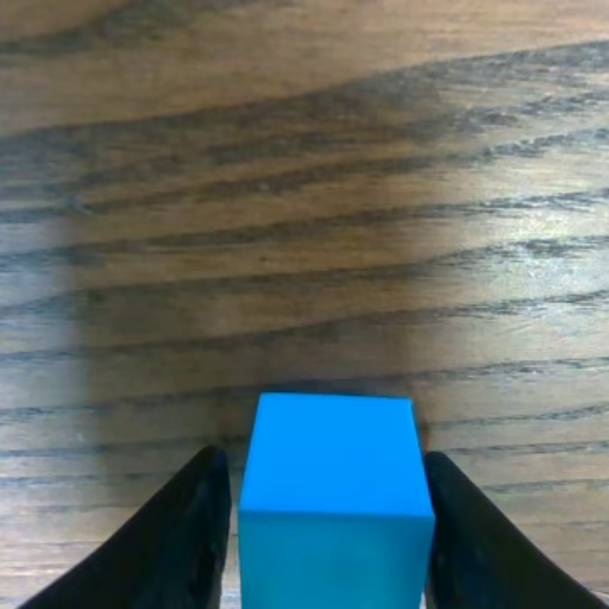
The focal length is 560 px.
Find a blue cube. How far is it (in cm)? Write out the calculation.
Position in the image: (335, 504)
Opposite edges: (241, 501), (430, 501)
Span in pixels = 430 - 241 = 189 px
Physical span ≈ 2.5 cm
Distance from the camera = focal length × physical span / span in pixels = 560 × 2.5 / 189 = 7.4 cm
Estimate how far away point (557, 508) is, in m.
0.10
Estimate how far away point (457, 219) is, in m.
0.08
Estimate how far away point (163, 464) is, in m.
0.10
